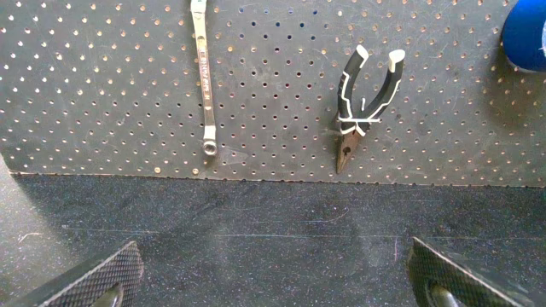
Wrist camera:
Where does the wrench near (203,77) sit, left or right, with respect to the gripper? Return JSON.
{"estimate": "left"}
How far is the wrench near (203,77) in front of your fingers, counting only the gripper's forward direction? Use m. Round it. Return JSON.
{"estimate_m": 0.23}
